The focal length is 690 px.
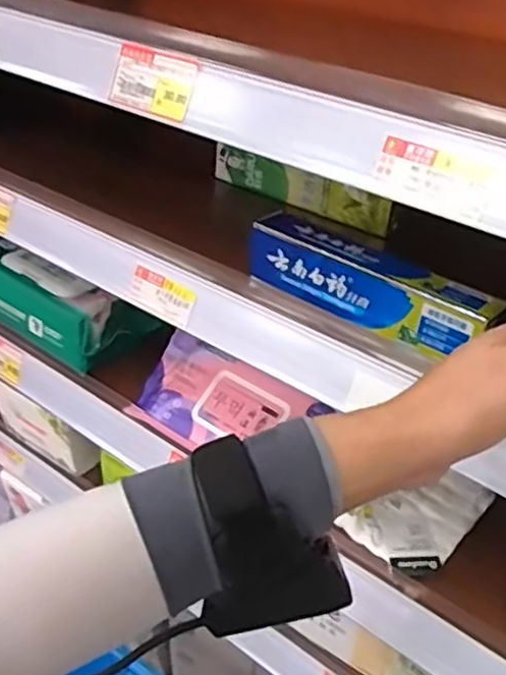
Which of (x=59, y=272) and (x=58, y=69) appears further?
(x=59, y=272)

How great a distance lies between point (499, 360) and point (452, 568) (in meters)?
0.280

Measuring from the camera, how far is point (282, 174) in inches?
25.97

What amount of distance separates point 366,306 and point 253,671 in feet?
1.636

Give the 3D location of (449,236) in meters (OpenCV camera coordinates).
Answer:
(0.163, -0.083, 0.572)

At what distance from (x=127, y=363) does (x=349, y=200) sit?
0.942 feet

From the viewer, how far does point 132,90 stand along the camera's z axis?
0.469 metres

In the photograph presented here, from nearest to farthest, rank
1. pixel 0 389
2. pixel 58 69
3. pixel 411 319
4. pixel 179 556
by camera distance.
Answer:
pixel 179 556 → pixel 411 319 → pixel 58 69 → pixel 0 389

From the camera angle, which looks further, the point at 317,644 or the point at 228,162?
the point at 228,162

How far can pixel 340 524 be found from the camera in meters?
0.540

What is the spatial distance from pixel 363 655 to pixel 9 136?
0.665 metres

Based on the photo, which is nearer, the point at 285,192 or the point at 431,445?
the point at 431,445

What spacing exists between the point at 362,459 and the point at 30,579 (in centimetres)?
14.4

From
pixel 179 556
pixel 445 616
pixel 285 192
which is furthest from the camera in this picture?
pixel 285 192

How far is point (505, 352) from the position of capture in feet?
0.991

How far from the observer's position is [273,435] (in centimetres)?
29.7

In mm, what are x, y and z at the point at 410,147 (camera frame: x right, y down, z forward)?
(82, -98, 362)

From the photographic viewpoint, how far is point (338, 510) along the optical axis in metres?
0.295

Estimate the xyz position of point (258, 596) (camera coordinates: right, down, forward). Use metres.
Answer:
(0.002, 0.123, 0.318)

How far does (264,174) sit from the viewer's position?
2.213 ft

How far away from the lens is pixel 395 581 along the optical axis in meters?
0.505

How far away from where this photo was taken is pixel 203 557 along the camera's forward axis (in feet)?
0.917

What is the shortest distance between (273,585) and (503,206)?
0.216 metres
